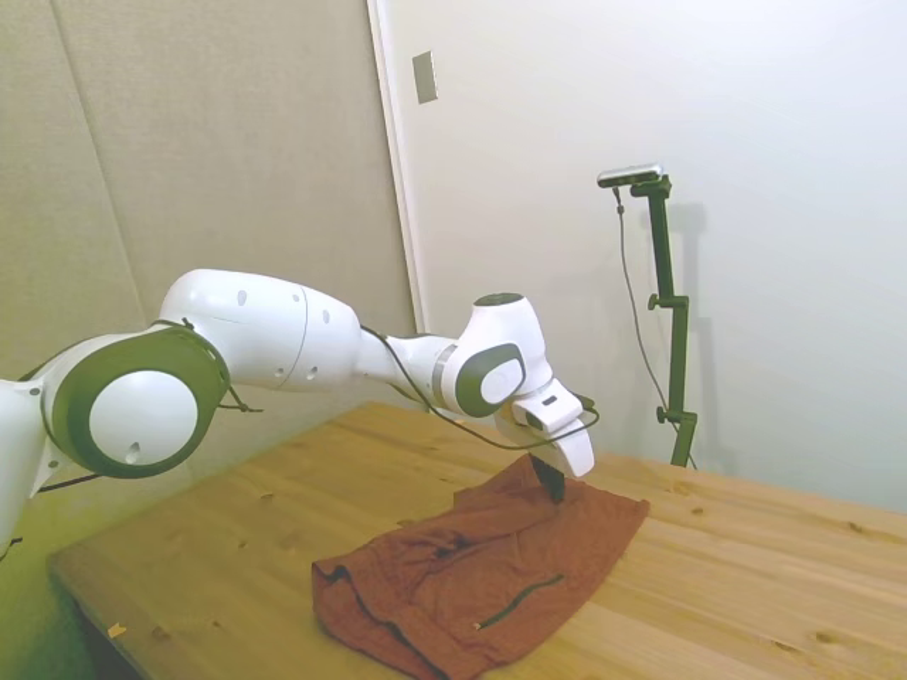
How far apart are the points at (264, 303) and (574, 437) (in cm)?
43.3
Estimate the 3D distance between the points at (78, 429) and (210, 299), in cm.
14.5
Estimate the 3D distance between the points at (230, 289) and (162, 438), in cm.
14.5
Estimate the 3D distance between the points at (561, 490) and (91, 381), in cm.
65.3
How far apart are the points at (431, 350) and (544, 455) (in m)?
0.229
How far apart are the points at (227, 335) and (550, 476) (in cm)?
53.1
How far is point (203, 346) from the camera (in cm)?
44.7
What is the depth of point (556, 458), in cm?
76.9
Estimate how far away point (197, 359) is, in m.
0.433
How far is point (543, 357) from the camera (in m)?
0.755
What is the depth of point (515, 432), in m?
0.856
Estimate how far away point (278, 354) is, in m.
0.508
